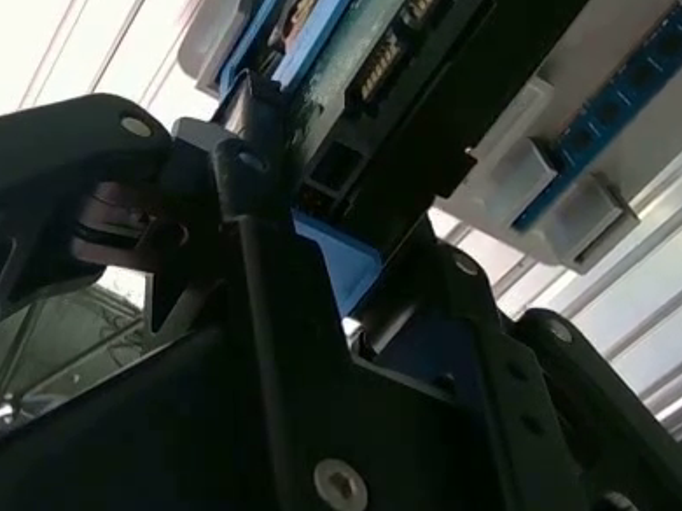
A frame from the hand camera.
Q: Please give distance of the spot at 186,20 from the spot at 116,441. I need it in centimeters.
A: 23.6 cm.
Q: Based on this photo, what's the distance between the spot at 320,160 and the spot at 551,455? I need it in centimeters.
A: 5.6 cm.
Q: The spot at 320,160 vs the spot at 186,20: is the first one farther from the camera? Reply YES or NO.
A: NO.
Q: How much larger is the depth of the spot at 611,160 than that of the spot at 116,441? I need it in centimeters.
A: 24.3 cm.
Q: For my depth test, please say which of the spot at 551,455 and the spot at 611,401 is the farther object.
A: The spot at 611,401.
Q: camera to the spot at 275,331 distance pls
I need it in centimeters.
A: 8.0 cm.
